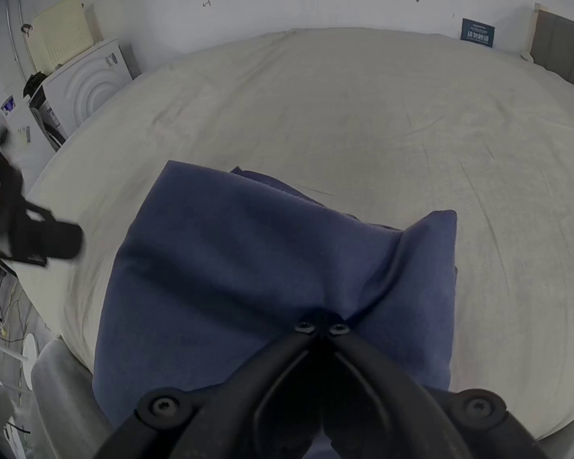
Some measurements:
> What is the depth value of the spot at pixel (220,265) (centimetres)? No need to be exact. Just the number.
13
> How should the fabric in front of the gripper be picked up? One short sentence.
Pinch an edge or fold gently and lift slowly so it doesn't bunch up.
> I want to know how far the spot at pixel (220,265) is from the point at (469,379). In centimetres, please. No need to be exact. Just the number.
16
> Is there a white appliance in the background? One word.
Yes
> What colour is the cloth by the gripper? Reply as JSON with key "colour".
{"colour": "blue"}
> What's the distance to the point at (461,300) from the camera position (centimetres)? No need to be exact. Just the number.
11
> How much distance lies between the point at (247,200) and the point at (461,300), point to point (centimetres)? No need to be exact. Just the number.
15
